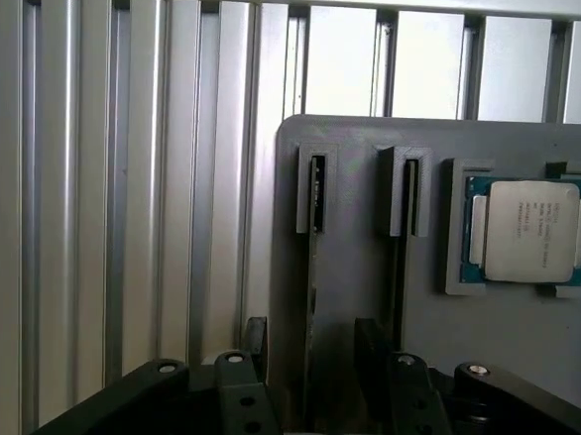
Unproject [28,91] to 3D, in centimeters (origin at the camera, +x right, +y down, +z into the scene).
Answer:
(-12.1, -5.8, 17.4)

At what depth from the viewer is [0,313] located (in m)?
0.179

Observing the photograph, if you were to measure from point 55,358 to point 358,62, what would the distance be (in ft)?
0.648

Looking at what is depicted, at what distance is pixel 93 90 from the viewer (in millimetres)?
174

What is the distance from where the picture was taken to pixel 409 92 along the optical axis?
178mm

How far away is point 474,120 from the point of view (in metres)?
0.174

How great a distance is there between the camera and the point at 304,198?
0.153 m

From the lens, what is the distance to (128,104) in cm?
17.7

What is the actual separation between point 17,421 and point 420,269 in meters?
0.204

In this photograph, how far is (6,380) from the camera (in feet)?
0.592

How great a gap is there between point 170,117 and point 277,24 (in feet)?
0.210

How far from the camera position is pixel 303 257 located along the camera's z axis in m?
0.177

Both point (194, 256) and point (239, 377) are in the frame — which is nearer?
point (239, 377)

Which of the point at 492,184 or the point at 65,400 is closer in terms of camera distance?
the point at 492,184

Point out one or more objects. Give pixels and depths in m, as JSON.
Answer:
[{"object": "processor", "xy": [522, 230], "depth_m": 0.162}, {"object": "grey fixture plate", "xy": [360, 140], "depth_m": 0.172}, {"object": "ribbed aluminium counter", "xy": [113, 173], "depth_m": 0.179}, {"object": "ram", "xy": [311, 263], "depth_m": 0.163}]

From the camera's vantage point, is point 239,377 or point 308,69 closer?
point 239,377

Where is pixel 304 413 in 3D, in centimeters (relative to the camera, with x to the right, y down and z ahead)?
(0.6, 8.5, 16.9)

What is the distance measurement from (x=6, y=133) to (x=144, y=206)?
0.072 meters
